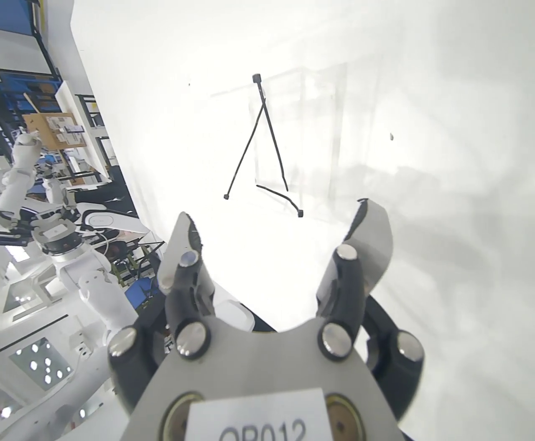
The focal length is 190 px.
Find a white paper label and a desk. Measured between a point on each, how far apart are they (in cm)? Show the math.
White paper label: pixel (255, 418), depth ~ 4.3 cm
Desk: pixel (418, 104), depth ~ 10.7 cm
Offset across the image ~ 13.9 cm
Depth offset = 10.7 - 4.3 = 6.4 cm
Total distance = sqrt(offset across the image**2 + depth offset**2) = sqrt(13.9**2 + 6.4**2) = 15.3 cm
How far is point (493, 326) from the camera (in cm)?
11.6
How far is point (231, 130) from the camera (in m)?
0.215
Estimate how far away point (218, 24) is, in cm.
17.6
